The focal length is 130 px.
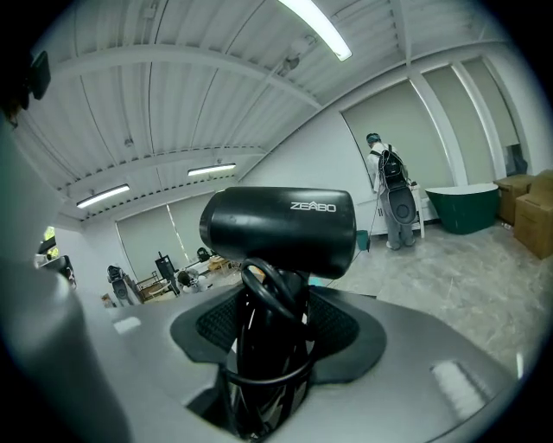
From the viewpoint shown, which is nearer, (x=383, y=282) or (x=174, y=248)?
(x=383, y=282)

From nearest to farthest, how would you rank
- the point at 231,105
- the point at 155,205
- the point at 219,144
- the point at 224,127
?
the point at 231,105
the point at 224,127
the point at 219,144
the point at 155,205

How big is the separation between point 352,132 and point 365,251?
2.297 m

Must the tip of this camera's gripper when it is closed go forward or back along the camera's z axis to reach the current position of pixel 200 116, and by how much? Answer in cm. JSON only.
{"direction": "forward", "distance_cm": 142.4}

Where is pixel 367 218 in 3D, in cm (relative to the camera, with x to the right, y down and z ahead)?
(156.0, -7.3, 196.4)

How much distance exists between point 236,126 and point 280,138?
4.047 ft

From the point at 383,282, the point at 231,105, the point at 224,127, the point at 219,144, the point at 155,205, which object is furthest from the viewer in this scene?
the point at 155,205

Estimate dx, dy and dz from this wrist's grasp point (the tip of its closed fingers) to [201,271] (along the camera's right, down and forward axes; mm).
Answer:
(-2381, 1507, 3639)

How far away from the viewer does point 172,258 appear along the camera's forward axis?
3483 millimetres

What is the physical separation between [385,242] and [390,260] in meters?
0.530

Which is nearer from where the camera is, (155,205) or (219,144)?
(219,144)

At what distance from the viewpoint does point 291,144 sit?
3.101m

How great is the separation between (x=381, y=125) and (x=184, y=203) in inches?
224.61

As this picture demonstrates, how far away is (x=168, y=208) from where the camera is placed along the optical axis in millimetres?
3603

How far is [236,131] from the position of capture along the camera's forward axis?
2.315 metres

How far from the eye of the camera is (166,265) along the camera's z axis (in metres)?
2.788

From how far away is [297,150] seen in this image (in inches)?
119.76

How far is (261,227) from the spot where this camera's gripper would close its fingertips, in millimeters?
53

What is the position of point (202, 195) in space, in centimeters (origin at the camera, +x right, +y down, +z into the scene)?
(-268.5, -101.3, 437.4)

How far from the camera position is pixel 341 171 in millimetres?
2543

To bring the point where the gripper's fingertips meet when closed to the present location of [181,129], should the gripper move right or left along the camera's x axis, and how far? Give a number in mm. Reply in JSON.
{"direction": "left", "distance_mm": 1539}

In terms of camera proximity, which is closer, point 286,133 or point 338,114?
point 338,114

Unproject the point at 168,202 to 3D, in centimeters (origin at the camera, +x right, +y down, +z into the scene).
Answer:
(-349.5, -67.2, 351.0)

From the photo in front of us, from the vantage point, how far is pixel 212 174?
4.002 m

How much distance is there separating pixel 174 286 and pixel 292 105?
4.949 metres

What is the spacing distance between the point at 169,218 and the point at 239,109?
3837mm

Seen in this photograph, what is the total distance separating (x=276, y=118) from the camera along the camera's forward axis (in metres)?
2.355
